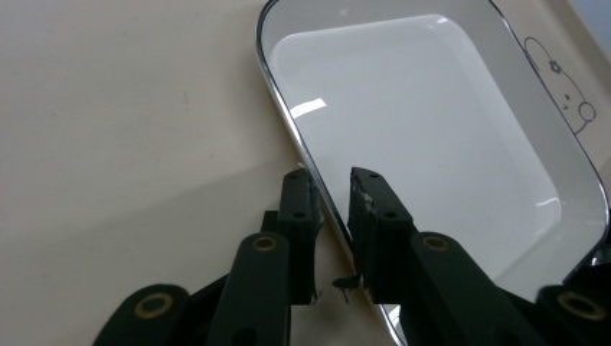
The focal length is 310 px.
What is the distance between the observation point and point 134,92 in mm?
110

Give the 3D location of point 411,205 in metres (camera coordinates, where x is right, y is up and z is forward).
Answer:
(0.044, -0.013, 0.130)

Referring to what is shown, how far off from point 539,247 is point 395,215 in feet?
0.448

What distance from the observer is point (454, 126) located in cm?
16.5

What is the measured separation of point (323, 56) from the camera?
0.485 feet

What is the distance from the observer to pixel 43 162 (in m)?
0.094

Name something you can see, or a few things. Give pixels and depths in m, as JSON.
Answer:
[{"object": "metal dish", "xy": [433, 130], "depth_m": 0.157}]

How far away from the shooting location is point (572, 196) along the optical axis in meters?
0.177

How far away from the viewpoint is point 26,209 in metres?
0.089

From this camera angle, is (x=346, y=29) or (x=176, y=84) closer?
(x=176, y=84)

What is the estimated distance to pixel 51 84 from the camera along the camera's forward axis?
101 millimetres

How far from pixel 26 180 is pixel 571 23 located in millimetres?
338

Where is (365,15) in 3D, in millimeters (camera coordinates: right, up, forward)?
(31, 83, 164)

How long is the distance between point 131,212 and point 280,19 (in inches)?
3.95

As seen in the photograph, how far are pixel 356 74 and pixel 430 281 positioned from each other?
118 millimetres

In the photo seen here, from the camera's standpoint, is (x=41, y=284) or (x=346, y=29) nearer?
(x=41, y=284)

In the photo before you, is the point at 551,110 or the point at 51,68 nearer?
the point at 51,68

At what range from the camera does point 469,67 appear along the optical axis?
185 millimetres
